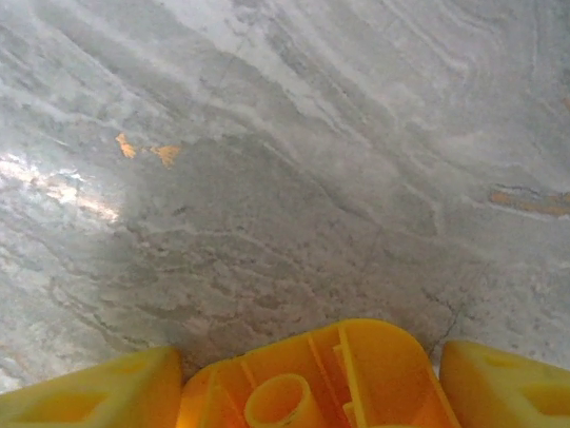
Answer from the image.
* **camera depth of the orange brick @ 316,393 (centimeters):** 8.7
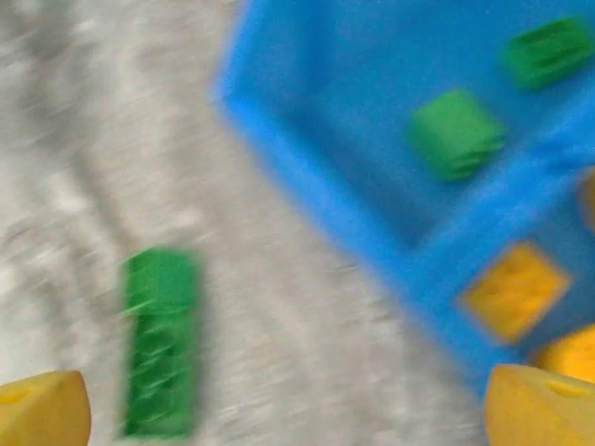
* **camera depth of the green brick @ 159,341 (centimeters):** 26.8
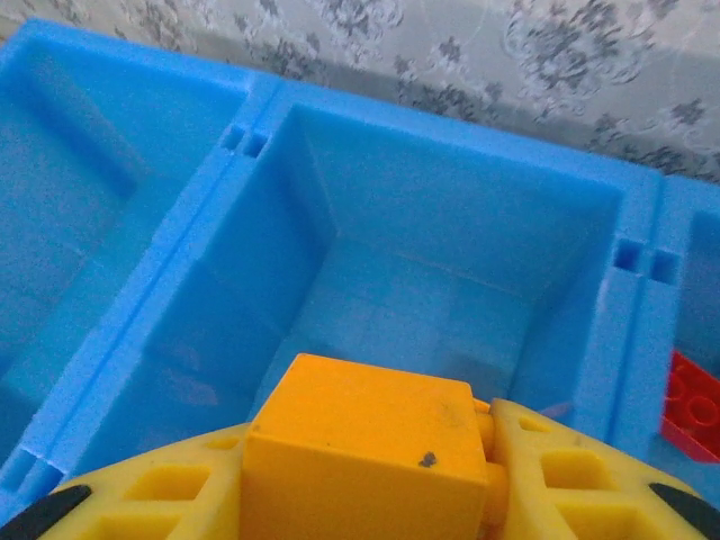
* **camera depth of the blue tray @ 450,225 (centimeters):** 21.7
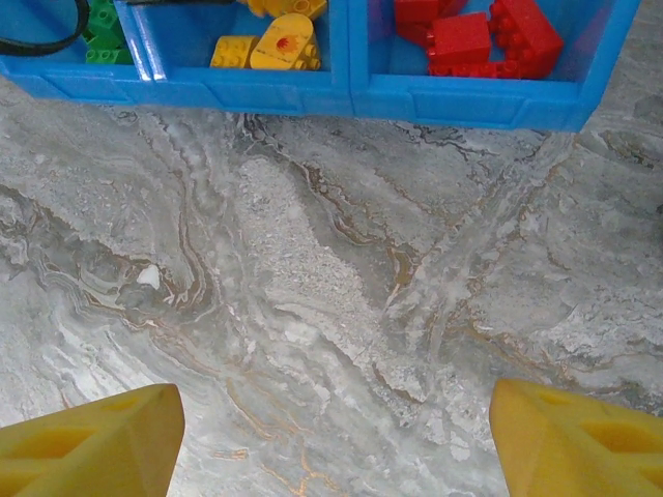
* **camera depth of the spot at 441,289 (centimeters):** 27.7
